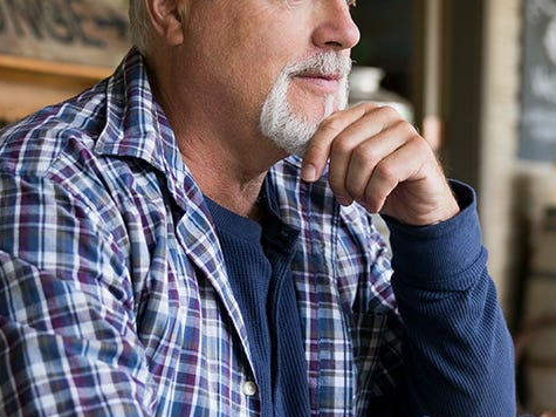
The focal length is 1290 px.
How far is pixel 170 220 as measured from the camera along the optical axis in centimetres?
127

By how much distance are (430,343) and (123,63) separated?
1.54 feet

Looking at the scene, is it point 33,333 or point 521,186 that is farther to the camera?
point 521,186

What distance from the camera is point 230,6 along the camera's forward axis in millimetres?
1433

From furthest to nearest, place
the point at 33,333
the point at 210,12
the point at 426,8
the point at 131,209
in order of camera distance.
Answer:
the point at 426,8, the point at 210,12, the point at 131,209, the point at 33,333

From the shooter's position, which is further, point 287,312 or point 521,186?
point 521,186

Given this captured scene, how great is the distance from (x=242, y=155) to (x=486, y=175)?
3.40 m

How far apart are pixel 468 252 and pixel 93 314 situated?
0.52 meters

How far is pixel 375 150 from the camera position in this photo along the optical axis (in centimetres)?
124

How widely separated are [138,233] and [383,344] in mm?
455

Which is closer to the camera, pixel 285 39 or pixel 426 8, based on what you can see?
pixel 285 39

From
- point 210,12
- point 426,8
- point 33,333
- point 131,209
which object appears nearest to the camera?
point 33,333

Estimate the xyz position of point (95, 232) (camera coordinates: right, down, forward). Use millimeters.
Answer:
(-161, 21, 1145)

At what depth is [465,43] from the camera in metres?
4.82

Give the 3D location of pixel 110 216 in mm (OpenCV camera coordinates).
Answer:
(-155, 7, 1201)

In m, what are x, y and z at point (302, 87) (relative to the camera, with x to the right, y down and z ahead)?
(0.03, -0.13, 1.44)

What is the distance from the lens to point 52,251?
3.62 ft

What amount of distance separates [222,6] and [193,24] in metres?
0.04

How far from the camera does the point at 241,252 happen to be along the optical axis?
1470mm

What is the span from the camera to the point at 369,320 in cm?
156

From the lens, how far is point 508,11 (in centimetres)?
493

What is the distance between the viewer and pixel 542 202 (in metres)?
5.26

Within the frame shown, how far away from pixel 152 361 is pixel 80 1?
186cm
